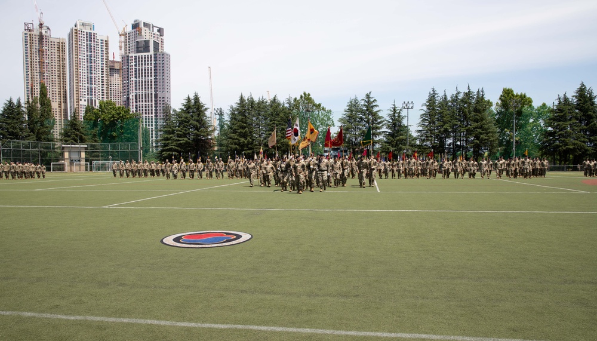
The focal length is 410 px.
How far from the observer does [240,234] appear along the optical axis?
8477mm

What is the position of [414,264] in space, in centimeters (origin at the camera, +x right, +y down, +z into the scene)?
(174, 141, 609)

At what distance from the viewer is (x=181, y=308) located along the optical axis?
4.40 m

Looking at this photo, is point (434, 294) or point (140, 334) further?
point (434, 294)

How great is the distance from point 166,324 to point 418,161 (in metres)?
36.9

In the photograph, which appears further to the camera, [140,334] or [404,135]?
[404,135]

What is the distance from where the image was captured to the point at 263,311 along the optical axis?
4293mm

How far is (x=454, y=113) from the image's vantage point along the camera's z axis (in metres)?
77.2

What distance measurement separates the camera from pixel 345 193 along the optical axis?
19.1m

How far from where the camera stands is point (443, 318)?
4078 millimetres

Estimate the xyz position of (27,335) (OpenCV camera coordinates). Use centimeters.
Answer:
(-253, 155, 379)

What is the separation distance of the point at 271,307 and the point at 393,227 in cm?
551

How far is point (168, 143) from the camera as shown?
72.7m

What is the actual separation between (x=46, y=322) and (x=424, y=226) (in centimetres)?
759

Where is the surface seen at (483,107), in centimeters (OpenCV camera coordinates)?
(3330, -1137, 7288)

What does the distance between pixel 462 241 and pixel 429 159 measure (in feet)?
105

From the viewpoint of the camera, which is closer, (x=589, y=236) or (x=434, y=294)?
(x=434, y=294)

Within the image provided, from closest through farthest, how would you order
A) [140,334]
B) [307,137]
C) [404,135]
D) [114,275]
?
[140,334] < [114,275] < [307,137] < [404,135]

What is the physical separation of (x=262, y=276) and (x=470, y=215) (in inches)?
300

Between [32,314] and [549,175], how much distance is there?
4978cm

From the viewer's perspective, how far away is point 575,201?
14523mm

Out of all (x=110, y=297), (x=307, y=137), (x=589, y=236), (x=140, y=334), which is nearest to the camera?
(x=140, y=334)

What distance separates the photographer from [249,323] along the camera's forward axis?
399cm
